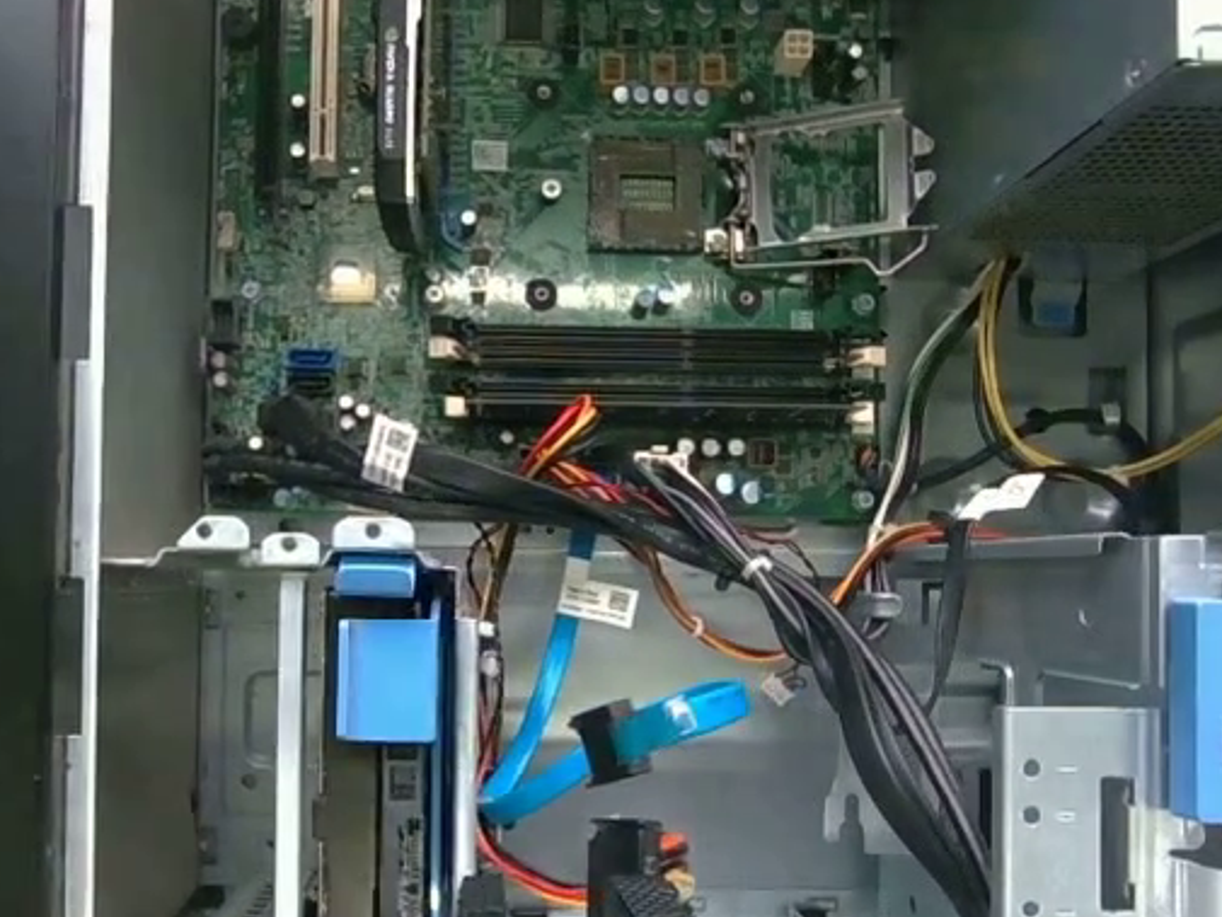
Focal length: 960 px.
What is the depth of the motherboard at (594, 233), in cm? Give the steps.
True span ≈ 23.8 cm
Edges: (216, 219), (888, 244)
Apparent span = √((888 - 216)² + (244 - 219)²) = 672 px
Distance from the camera = focal length × true span / apparent span = 960 × 23.8 / 672 = 34.0 cm
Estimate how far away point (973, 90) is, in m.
0.30
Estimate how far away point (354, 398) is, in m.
0.34
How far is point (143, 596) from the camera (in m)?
0.30
